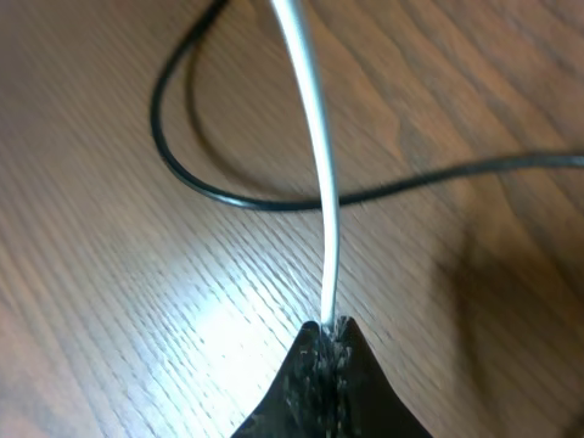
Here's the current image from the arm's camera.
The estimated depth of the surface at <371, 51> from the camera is 15.2 centimetres.
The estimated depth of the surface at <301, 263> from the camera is 15.7 centimetres.
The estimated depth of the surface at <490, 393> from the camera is 13.2 centimetres.
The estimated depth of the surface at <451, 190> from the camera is 14.0 centimetres.
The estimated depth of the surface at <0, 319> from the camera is 20.8 centimetres.
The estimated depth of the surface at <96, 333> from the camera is 18.8 centimetres.
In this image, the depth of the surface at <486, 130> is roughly 13.7 centimetres.
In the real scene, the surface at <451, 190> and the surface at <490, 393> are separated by 7.2 centimetres, point to point.
